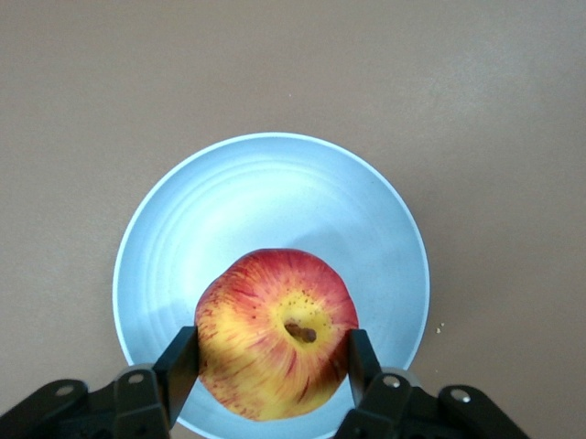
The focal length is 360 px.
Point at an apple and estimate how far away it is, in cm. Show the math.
Location: (276, 317)
Edges: (271, 249), (283, 418)
Span in the image = √((283 - 271)² + (418 - 249)²) = 169 px
Real span ≈ 6.6 cm
Distance = focal length · real span / span in the image = 360 · 6.6 / 169 = 14.1 cm
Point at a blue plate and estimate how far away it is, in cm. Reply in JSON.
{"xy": [251, 192], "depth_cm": 24.2}
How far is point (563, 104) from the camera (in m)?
0.279
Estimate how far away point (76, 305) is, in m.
0.236
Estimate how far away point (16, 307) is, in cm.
23.2
